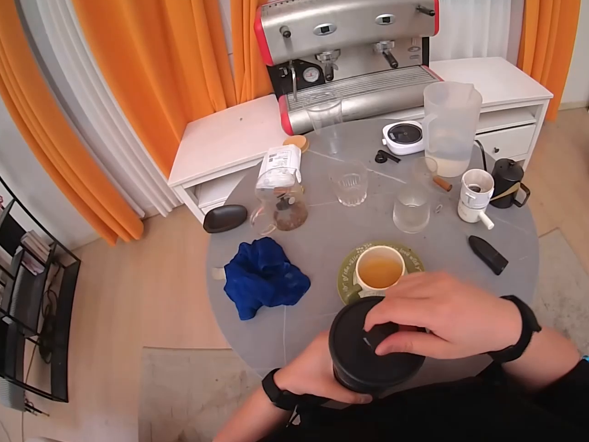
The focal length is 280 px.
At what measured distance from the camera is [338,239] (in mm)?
597

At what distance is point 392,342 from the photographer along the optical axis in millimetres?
198

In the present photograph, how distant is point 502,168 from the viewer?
0.465 m

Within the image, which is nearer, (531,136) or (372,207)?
(372,207)

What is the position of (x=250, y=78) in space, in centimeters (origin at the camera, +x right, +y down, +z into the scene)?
(-22.8, -65.9, 119.8)

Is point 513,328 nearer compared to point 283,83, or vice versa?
point 513,328

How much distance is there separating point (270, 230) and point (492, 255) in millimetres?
476

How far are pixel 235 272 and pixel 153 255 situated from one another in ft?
4.199

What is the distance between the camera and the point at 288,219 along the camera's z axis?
65.0cm

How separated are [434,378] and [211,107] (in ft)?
4.564

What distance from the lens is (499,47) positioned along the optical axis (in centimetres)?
106.8

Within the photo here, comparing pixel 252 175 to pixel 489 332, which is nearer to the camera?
pixel 489 332

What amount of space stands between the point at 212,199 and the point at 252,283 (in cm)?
76.5

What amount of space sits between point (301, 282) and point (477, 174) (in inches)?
16.41

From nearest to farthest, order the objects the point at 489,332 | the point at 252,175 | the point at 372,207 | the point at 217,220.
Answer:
1. the point at 489,332
2. the point at 372,207
3. the point at 217,220
4. the point at 252,175

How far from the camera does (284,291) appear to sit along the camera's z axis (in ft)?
1.738

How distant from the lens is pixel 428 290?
0.645ft

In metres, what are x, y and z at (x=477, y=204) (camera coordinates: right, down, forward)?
(0.350, -0.032, 0.462)

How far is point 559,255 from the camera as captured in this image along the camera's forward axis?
0.909 metres

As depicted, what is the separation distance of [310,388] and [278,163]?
583 mm

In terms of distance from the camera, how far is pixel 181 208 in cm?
177.0

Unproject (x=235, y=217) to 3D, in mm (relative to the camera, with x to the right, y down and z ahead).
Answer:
(-145, -7, 690)

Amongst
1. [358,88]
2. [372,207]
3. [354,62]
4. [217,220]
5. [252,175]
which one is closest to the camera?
[372,207]
